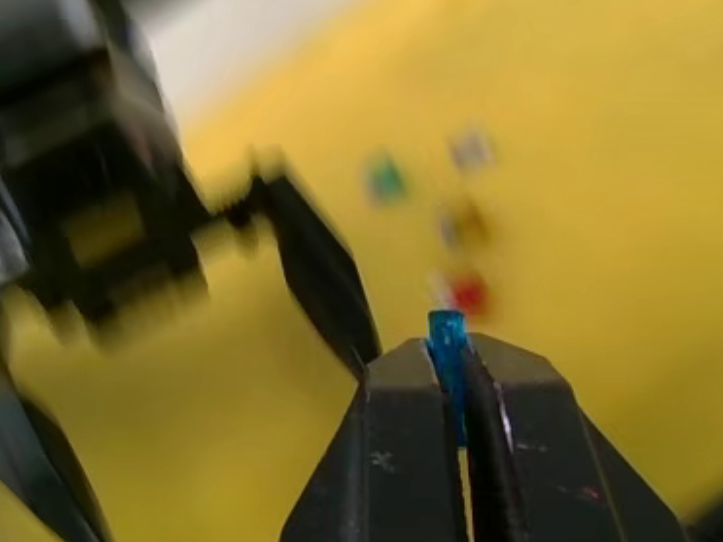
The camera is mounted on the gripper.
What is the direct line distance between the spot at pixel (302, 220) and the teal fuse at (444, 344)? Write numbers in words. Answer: Twelve centimetres
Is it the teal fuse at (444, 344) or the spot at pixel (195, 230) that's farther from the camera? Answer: The spot at pixel (195, 230)
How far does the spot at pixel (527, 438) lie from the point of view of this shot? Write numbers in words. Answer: Seven centimetres
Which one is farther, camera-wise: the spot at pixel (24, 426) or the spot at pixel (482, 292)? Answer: The spot at pixel (482, 292)
